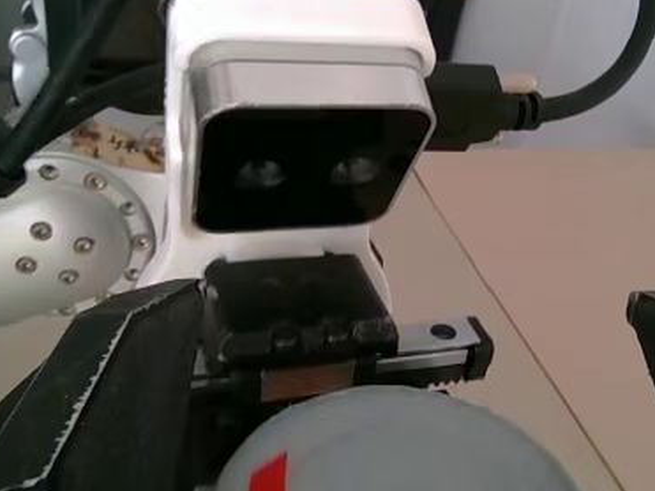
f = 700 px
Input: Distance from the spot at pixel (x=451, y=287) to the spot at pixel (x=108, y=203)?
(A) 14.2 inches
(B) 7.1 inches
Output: (A)
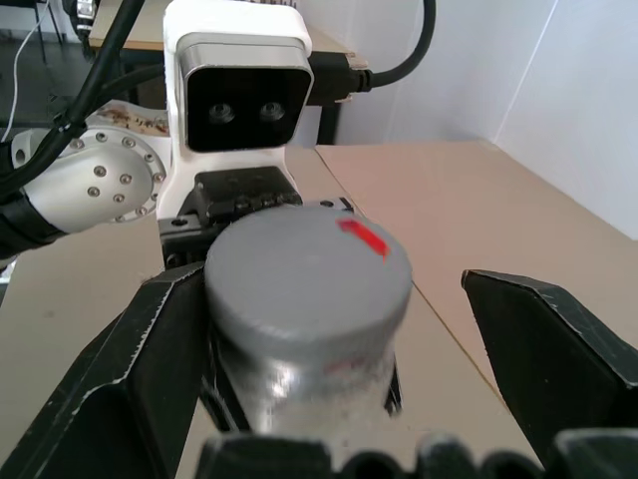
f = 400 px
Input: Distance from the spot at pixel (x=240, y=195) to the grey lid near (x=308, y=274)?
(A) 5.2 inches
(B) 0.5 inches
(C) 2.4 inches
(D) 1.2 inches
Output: (C)
